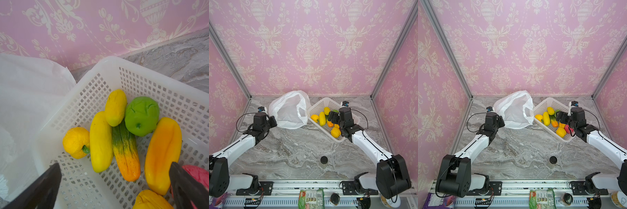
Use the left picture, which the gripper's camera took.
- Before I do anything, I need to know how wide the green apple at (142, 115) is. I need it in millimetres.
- I'd estimate 66 mm.
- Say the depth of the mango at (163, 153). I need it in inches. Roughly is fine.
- It's roughly 8 in from the lens.
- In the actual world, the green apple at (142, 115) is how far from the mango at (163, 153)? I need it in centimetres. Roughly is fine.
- ~7 cm
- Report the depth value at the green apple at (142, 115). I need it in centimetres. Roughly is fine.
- It's 22 cm away.
